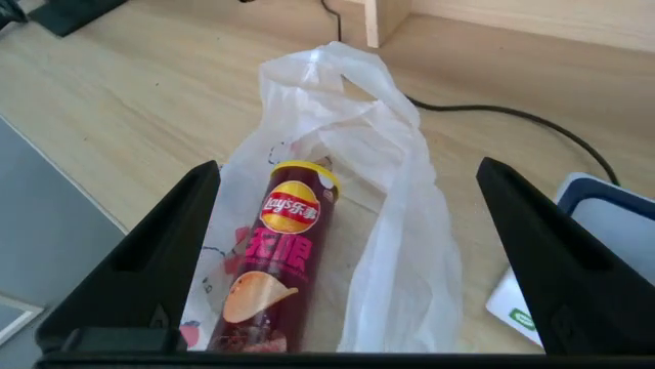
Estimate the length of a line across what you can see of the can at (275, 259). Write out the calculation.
Physical size ≈ 5.8 cm
Edge pixels: (244, 252), (317, 270)
Apparent size = √((317 - 244)² + (270 - 252)²) = 75 px
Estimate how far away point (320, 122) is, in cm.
35.4
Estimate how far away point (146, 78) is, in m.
0.552
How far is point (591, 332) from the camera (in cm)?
7.1
